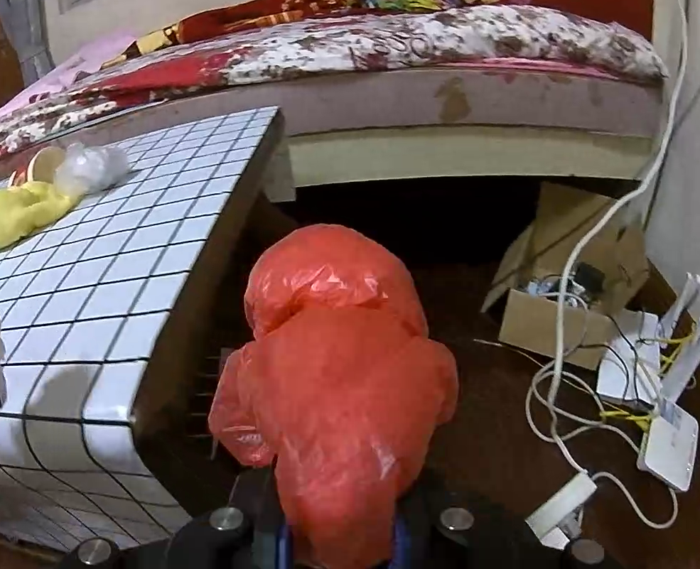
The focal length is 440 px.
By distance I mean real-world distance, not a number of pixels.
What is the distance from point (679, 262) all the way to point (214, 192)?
86.6 centimetres

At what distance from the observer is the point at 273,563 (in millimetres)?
66

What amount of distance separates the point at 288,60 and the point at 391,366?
2.125 ft

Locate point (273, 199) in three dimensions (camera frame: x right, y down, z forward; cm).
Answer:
(-11.7, -13.4, 66.5)

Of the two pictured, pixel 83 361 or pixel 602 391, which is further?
pixel 602 391

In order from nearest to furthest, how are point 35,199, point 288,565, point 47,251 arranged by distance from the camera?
point 288,565
point 47,251
point 35,199

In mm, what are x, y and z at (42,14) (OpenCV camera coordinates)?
(-1596, -1491, 1547)

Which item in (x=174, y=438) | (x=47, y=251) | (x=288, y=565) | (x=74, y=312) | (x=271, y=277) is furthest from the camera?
(x=47, y=251)

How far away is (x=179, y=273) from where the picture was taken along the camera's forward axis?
26.7 cm

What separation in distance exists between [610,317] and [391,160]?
1.522 feet

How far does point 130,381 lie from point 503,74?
0.684m

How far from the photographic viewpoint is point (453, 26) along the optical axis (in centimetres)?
62.2

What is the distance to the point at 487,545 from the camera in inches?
2.63

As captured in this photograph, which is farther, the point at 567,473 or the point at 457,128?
the point at 457,128

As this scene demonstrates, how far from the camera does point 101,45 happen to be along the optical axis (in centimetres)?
149.5

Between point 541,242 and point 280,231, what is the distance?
1.848ft

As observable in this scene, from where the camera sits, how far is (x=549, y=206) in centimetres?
84.8

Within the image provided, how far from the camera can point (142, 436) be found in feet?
0.602

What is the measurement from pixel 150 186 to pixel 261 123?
0.590ft

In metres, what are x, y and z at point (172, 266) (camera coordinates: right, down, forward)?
(-0.119, -0.013, 0.275)

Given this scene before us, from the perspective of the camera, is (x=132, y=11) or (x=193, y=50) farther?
(x=132, y=11)

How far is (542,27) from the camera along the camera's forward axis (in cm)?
60.2

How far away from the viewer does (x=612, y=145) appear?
0.698m
